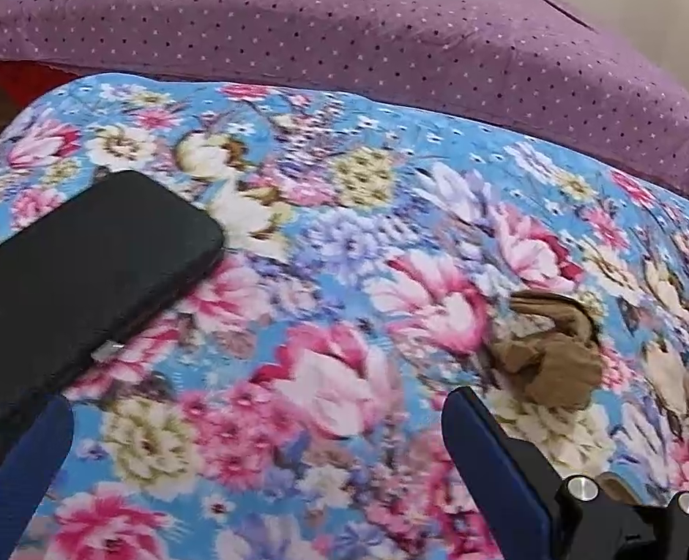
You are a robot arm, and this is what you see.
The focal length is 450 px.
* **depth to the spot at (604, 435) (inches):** 7
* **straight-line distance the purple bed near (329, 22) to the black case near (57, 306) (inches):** 29
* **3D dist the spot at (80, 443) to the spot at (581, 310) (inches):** 8
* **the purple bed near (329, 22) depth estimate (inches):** 28
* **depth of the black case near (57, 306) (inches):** 6
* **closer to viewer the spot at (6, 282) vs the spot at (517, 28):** spot at (6, 282)
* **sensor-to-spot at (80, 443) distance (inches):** 5
